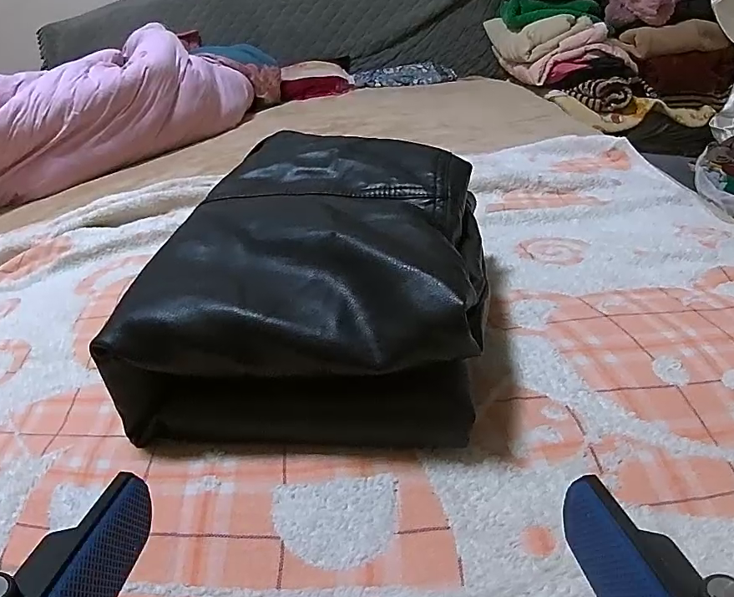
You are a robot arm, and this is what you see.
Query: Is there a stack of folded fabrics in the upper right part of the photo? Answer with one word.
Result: Yes
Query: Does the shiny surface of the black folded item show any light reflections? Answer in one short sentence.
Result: Yes, soft highlights are visible on its glossy surface.
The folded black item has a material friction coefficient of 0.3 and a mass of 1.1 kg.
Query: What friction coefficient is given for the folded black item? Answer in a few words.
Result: A coefficient of 0.3
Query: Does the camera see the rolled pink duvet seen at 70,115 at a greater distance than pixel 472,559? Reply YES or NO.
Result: YES.
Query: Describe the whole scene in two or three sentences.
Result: A folded black leather-like item sits on a fuzzy white and orange patterned blanket, with two blue and black gripper fingers at the bottom edges of the view. Behind it are a bunched-up pink duvet on the left, a pile of folded fabrics on the right, and a dark grey quilted surface at the back.
